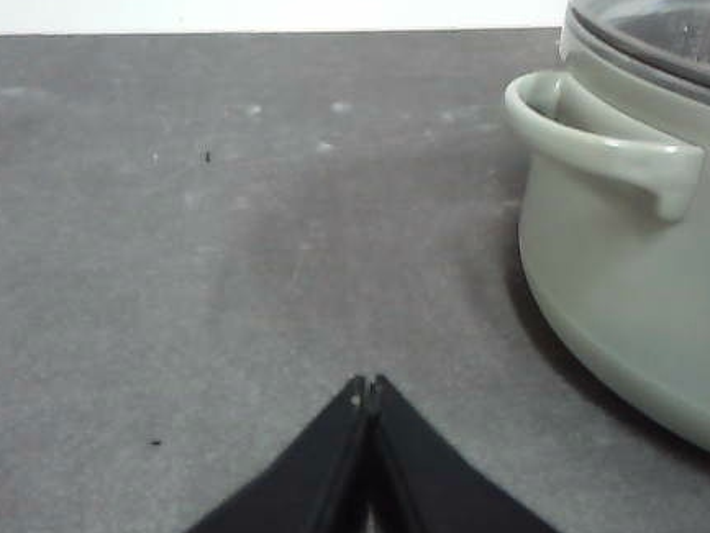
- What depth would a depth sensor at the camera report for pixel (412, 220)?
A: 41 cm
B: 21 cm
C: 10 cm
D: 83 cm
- A: 41 cm
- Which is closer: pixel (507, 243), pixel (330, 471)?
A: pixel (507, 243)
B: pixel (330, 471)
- B: pixel (330, 471)
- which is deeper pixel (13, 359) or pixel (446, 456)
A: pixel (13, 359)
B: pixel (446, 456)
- A: pixel (13, 359)
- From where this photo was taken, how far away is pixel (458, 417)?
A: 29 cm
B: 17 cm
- A: 29 cm
